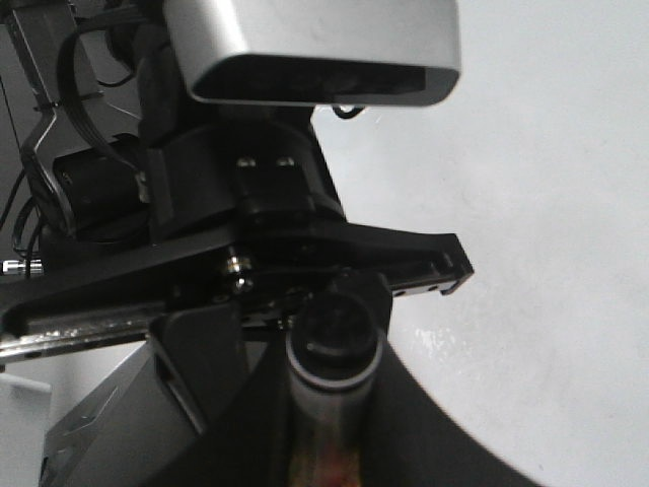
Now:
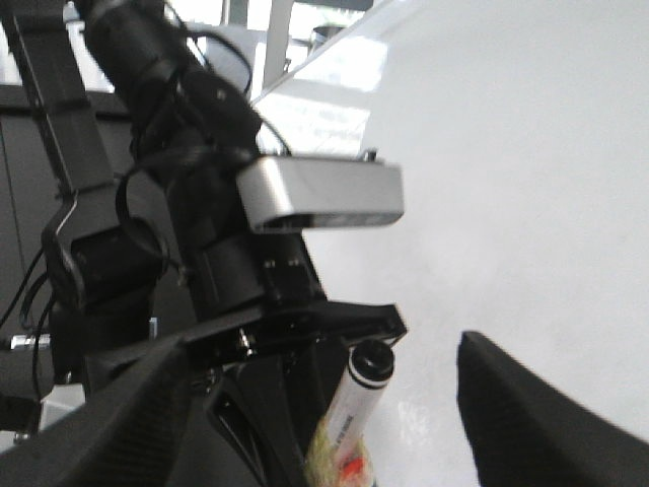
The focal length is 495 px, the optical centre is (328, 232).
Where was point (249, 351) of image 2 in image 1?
moved
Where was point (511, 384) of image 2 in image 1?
on the gripper
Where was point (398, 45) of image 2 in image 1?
out of view
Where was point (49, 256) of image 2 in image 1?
[30, 176]
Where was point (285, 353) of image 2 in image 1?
moved
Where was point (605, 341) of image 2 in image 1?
out of view
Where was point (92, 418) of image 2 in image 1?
on the gripper
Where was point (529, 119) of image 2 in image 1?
[598, 27]
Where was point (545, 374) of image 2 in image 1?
[601, 336]
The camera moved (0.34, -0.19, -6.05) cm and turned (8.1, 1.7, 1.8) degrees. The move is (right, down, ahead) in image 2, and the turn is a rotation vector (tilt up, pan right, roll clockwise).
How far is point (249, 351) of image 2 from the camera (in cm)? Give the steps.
In image 1: it moved, so can't triangulate
Estimated depth ≈ 21.2 cm
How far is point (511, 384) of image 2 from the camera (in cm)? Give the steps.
In image 1: it moves with the camera, so can't triangulate
Estimated depth ≈ 8.6 cm
